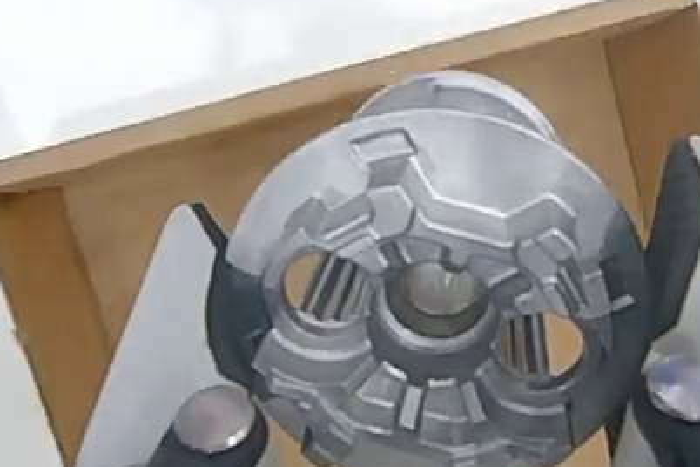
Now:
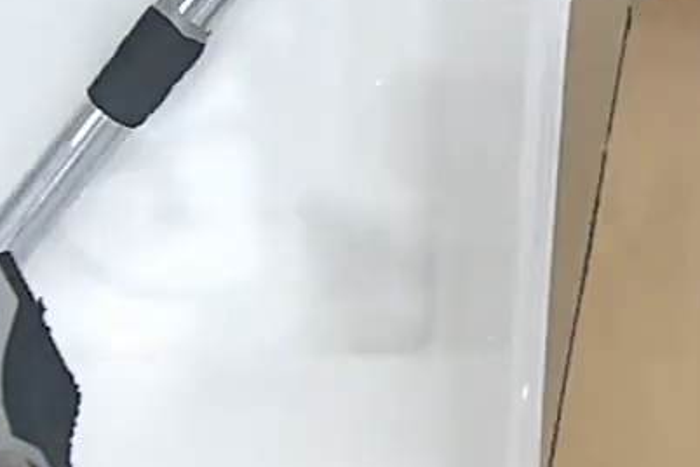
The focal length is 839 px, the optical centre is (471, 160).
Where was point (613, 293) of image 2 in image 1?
hidden
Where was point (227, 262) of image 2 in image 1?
out of view
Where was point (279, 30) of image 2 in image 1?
out of view
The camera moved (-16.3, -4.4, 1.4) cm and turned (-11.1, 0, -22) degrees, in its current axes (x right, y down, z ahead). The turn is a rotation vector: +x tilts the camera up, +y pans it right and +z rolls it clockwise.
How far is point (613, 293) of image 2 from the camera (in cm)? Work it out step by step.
Same point in image 1: hidden, so can't triangulate
Depth by eye ≈ 31.0 cm
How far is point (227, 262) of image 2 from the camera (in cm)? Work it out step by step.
Same point in image 1: out of view, so can't triangulate
Depth by eye ≈ 28.3 cm
